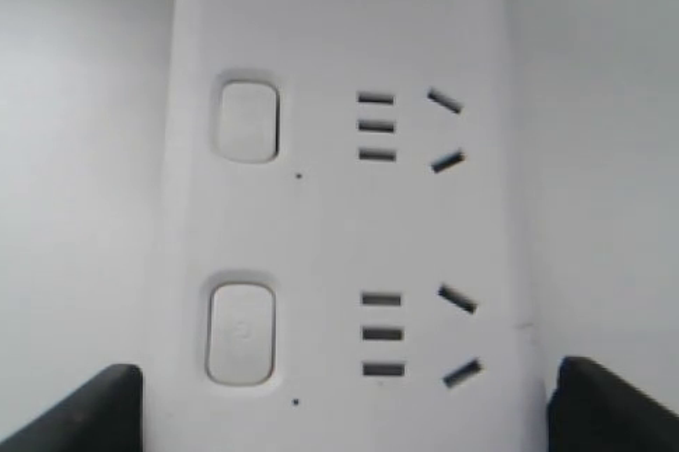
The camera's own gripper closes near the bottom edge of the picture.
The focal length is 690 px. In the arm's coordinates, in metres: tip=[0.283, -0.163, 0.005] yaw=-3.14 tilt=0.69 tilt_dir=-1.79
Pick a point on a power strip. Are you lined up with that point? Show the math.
Power strip: at (342, 377)
Spot straight below the gripper: (351, 439)
Error right in the picture ≈ -0.003 m
Error up in the picture ≈ 0.010 m
Picture right, in the arm's axes = (cos(yaw), sin(yaw)) = (cos(-3.14), sin(-3.14)) = (-1.000, -0.002)
Picture up, in the arm's axes = (-sin(yaw), cos(yaw)) = (0.002, -1.000)
Move = error right · picture right + error up · picture up = -0.003 · (-1.000, -0.002) + 0.010 · (0.002, -1.000) = (0.003, -0.010) m
Target = tip + move = (0.283, -0.163) + (0.003, -0.010) = (0.286, -0.173) m
Length of the move = √(0.003² + (-0.010)²) = 0.010 m
Lined up (within 0.02 m)? 0.010 < 0.02, so yes
